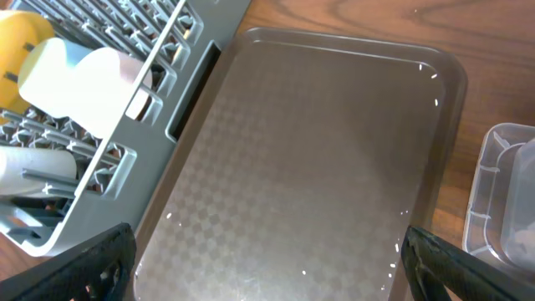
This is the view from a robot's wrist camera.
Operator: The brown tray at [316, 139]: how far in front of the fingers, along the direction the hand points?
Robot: The brown tray lies ahead of the gripper tips, along the gripper axis, by 22.2 centimeters.
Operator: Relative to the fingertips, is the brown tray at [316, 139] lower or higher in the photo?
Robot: The brown tray at [316, 139] is higher in the photo.
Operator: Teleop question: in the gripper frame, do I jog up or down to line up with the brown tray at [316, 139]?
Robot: In gripper coordinates, the vertical direction toward the brown tray at [316, 139] is down.
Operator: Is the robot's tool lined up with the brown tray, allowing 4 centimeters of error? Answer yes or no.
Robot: No
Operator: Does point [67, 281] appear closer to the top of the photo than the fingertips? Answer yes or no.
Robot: No.
